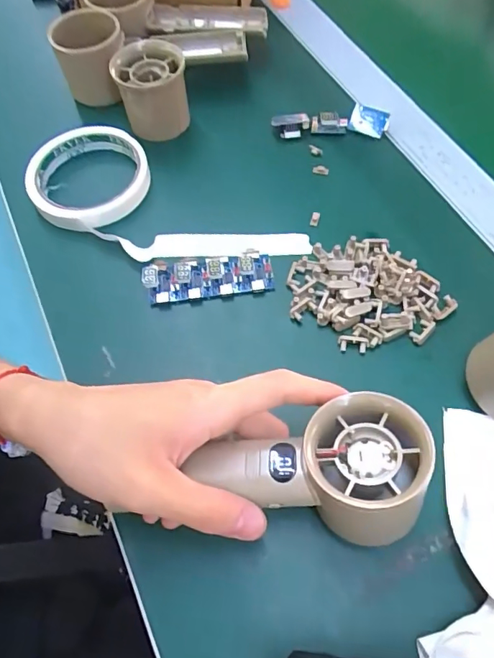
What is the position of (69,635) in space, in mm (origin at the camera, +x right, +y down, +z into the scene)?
(-125, 216, 340)

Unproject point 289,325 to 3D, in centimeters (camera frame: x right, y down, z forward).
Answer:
(2.8, -0.3, 32.2)

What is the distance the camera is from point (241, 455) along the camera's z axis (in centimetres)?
24.6

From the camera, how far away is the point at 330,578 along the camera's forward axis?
0.817 ft

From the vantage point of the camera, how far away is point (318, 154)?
38.7cm

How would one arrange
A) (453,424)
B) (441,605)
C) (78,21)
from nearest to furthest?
(441,605) < (453,424) < (78,21)

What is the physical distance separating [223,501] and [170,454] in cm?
3.3

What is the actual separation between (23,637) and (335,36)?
0.556m

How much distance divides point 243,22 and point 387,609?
444 millimetres

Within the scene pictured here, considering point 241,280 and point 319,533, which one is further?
point 241,280

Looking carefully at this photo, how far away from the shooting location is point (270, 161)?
393 mm

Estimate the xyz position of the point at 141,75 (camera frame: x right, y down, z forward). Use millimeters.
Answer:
(-81, -194, 373)

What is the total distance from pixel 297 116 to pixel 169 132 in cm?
10.5

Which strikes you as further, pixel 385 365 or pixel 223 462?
pixel 385 365

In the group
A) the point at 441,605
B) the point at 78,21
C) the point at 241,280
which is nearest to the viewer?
the point at 441,605

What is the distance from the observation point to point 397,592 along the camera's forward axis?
0.805 feet

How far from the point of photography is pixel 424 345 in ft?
1.020

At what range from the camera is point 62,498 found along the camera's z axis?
15.55 inches

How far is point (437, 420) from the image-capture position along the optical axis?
293 mm

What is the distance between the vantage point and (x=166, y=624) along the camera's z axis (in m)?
0.246

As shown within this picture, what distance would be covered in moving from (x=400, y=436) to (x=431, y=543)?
7.3cm

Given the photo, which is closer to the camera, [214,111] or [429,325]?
[429,325]

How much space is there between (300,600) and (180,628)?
6.2cm
